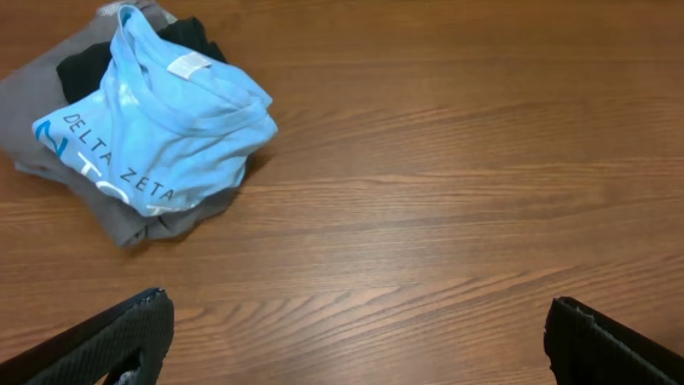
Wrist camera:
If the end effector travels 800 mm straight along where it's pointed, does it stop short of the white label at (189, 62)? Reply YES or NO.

NO.

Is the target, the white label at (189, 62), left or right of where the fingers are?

Left.

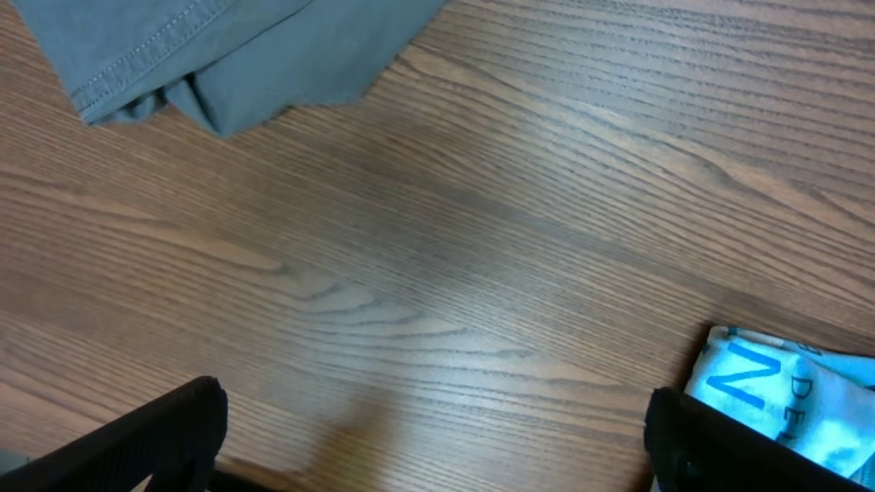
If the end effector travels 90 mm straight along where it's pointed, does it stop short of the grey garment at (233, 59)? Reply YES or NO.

YES.

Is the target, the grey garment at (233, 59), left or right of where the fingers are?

Left.

